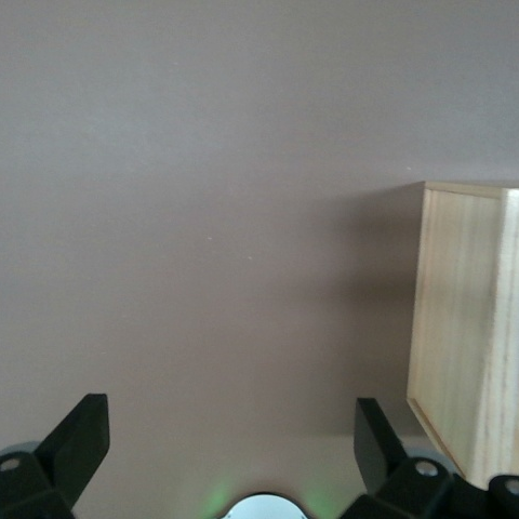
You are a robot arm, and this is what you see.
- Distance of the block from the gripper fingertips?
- approx. 38.5 cm
